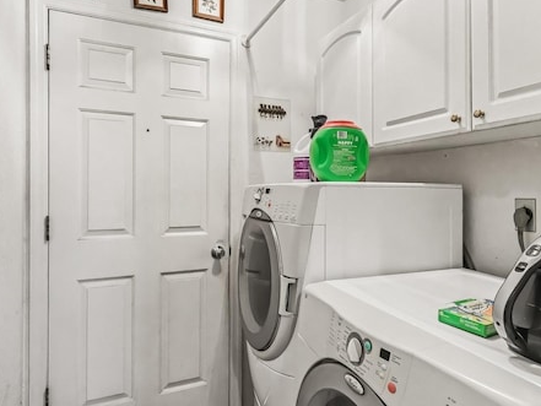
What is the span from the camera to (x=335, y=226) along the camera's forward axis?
50.2 inches

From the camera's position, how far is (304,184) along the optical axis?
4.26 ft

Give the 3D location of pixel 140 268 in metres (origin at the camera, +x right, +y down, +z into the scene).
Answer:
(-0.62, 0.31, 1.95)

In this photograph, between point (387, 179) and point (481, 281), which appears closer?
point (481, 281)

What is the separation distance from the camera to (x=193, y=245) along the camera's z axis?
2.04 meters

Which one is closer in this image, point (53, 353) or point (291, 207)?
point (291, 207)

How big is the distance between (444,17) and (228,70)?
1.18 meters

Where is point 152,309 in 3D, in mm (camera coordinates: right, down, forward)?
(-571, 515, 1983)

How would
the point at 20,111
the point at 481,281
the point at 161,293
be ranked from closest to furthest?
the point at 481,281 → the point at 20,111 → the point at 161,293

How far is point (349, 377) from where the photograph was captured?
2.81 feet

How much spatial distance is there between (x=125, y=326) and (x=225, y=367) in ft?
1.84

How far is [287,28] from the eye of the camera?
86.7 inches

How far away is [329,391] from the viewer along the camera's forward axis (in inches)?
38.7

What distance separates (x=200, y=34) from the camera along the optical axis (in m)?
1.99

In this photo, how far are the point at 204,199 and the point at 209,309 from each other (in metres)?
0.58

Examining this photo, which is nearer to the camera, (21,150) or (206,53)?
(21,150)

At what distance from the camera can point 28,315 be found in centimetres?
178

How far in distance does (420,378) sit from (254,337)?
3.24 ft

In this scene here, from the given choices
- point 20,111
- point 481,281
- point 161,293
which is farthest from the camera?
point 161,293

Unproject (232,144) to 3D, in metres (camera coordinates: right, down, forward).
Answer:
(-0.20, -0.32, 2.08)

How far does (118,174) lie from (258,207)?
0.74m

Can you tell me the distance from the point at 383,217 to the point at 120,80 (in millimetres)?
1411

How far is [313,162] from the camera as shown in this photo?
1.51m
